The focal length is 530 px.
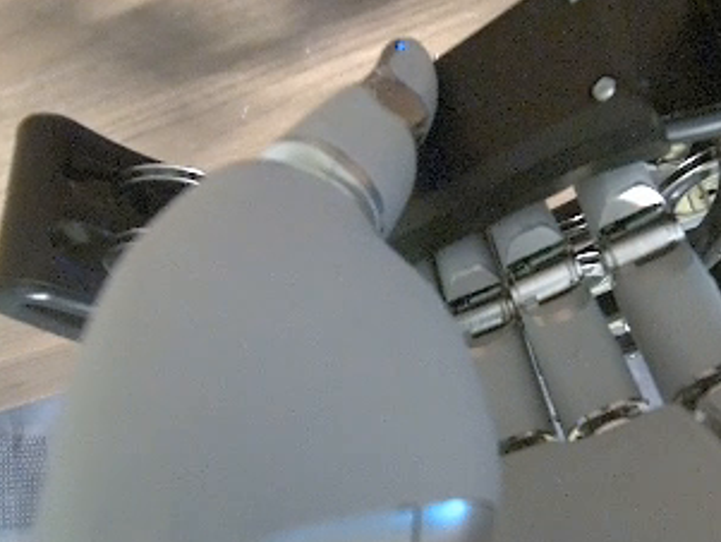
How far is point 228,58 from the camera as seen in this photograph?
0.207m

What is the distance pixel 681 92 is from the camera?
0.323ft

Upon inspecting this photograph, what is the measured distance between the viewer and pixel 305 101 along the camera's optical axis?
0.775ft

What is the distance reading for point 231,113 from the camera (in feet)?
0.775

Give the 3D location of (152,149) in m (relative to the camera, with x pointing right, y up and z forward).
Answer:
(-0.085, 0.046, 0.249)

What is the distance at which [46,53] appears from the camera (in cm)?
19.3

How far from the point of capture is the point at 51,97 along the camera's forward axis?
0.211 metres

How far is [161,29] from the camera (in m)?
0.190

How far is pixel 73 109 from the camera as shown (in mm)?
219

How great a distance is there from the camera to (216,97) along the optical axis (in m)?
0.225
